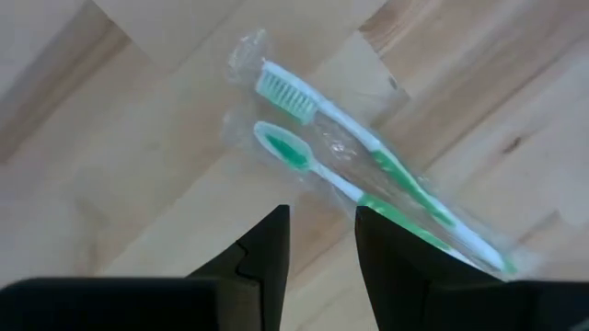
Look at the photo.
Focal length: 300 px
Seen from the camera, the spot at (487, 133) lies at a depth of 6.2 inches.
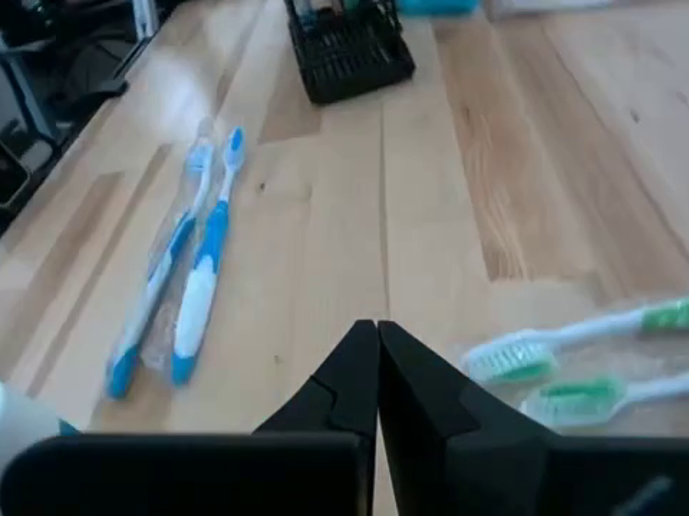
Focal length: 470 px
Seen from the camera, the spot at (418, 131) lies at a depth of 11.6 inches.
